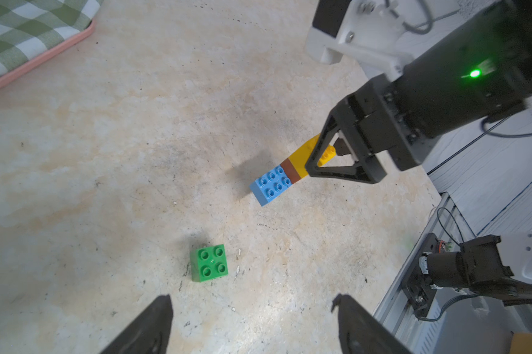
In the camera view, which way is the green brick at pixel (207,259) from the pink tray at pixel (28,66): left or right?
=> right
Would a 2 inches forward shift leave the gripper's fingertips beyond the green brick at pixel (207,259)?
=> no
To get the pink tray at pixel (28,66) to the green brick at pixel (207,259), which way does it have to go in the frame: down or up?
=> down
